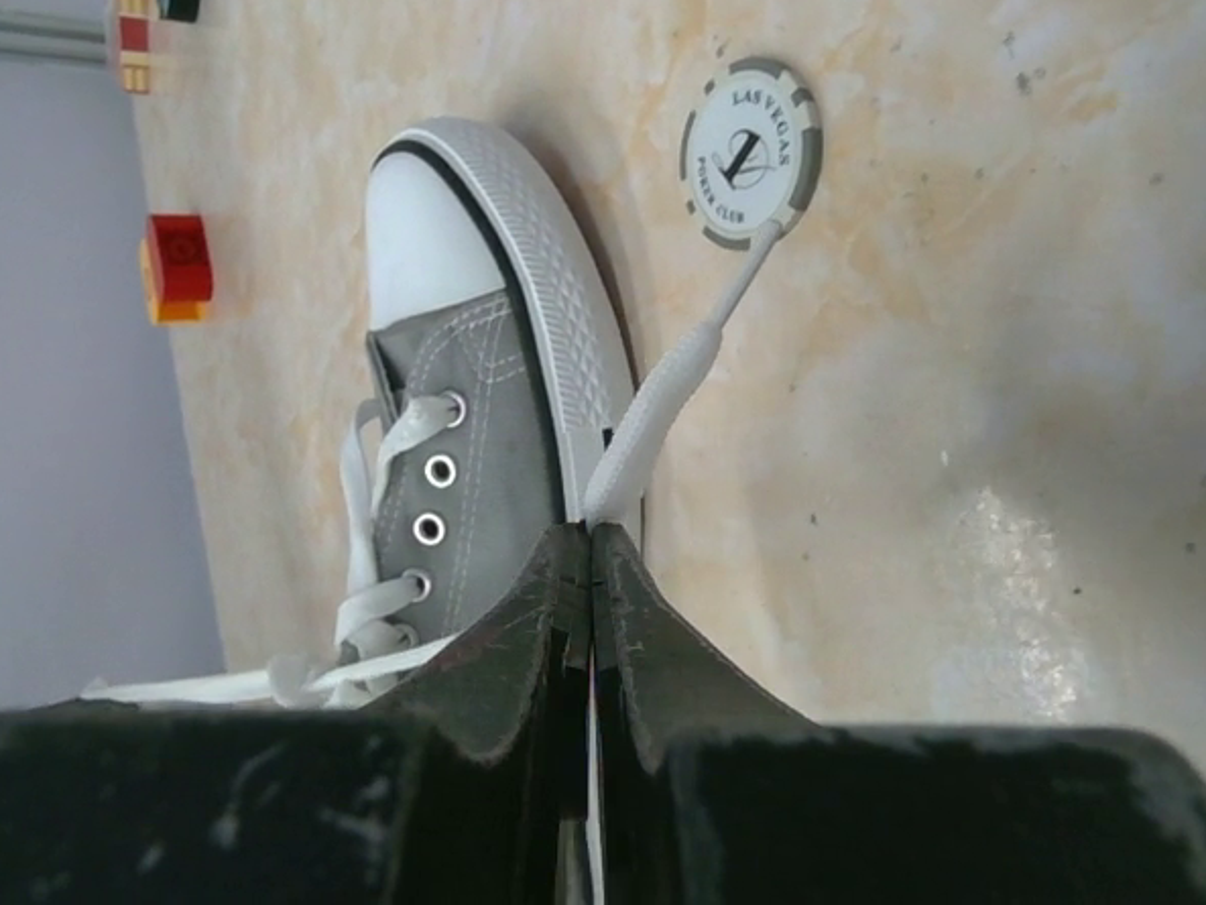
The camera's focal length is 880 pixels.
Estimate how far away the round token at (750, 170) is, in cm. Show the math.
True size ≈ 3.7 cm
Edge pixels: (750, 57), (750, 236)
Apparent size = 236 - 57 = 179 px
Depth = focal length · true size / apparent size = 880 · 3.7 / 179 = 18.2 cm
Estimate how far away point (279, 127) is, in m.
0.449
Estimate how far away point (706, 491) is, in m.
0.215
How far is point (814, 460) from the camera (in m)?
0.186
